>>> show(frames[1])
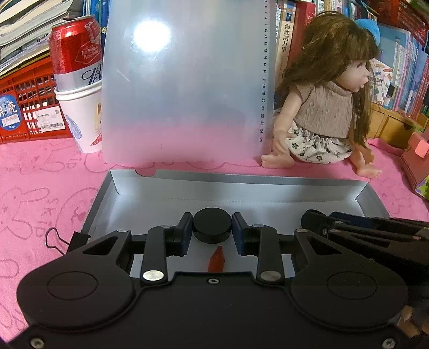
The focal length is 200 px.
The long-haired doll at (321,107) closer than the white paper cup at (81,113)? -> no
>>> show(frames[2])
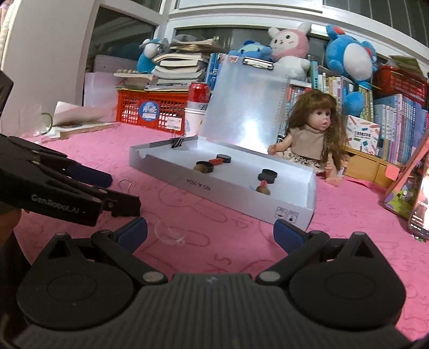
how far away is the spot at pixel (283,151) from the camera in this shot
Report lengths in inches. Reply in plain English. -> The camera sees the spot at pixel (283,151) at a depth of 21 in.
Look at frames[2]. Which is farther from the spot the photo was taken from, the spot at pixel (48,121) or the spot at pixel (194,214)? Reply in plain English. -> Comparing the spot at pixel (48,121) with the spot at pixel (194,214), the object at greater depth is the spot at pixel (48,121).
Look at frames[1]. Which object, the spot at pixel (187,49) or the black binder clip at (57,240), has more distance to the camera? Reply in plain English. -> Of the spot at pixel (187,49) and the black binder clip at (57,240), the one with the larger depth is the spot at pixel (187,49).
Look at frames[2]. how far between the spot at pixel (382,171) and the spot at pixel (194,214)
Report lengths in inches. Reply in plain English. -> Between the spot at pixel (382,171) and the spot at pixel (194,214), the distance is 23 in.
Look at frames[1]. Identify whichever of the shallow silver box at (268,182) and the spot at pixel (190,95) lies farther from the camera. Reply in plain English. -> Between the shallow silver box at (268,182) and the spot at pixel (190,95), the one lying at greater depth is the spot at pixel (190,95).
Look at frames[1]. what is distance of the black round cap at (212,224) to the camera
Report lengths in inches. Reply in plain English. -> Measured from the camera, the black round cap at (212,224) is 6 in away.
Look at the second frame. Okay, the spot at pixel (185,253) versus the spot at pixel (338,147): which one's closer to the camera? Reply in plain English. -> In the comparison between the spot at pixel (185,253) and the spot at pixel (338,147), the closer to the camera is the spot at pixel (185,253).
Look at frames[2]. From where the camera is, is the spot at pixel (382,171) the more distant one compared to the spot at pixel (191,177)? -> yes
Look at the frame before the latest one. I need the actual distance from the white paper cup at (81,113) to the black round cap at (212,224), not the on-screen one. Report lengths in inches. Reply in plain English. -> The straight-line distance between the white paper cup at (81,113) and the black round cap at (212,224) is 8 in.
